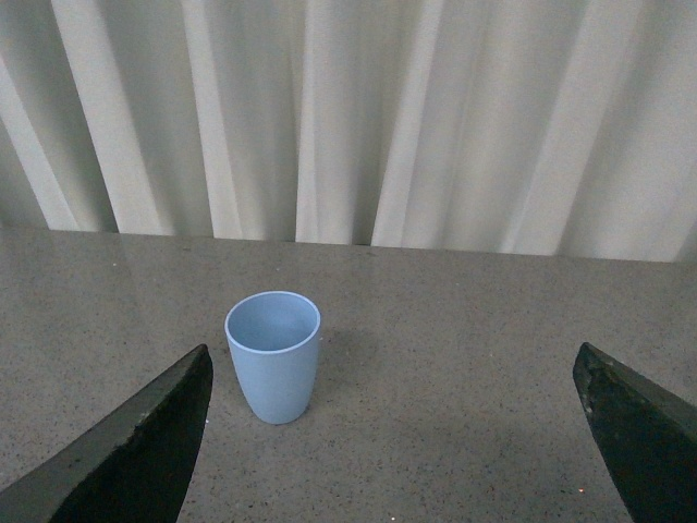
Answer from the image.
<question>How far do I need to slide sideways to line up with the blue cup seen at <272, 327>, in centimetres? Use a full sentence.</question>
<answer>The sideways correction needed to align the end effector with the blue cup seen at <272, 327> is 7.9 centimetres to the left.</answer>
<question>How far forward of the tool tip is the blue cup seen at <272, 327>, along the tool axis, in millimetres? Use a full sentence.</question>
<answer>Only counting the approach direction, the blue cup seen at <272, 327> is forward of the fingertip plane by 249 millimetres.</answer>
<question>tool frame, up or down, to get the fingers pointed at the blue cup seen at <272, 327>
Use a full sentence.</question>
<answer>To aim directly at the blue cup seen at <272, 327>, the end effector must shift, in its own frame, down.</answer>
